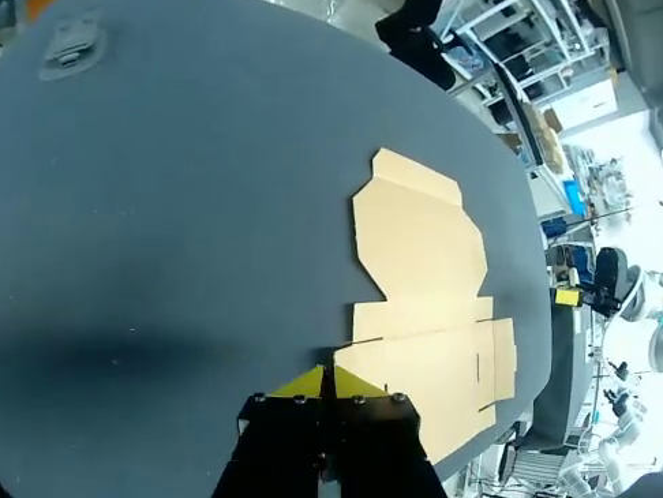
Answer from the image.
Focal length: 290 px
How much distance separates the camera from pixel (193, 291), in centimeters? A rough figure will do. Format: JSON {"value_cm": 19}
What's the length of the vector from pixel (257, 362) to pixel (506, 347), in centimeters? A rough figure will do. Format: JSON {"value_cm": 40}
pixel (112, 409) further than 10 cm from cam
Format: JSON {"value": true}
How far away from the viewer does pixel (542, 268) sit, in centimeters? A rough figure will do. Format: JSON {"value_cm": 64}
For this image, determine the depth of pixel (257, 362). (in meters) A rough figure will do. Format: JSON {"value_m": 0.20}
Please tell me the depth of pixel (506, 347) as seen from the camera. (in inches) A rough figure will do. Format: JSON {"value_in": 15}
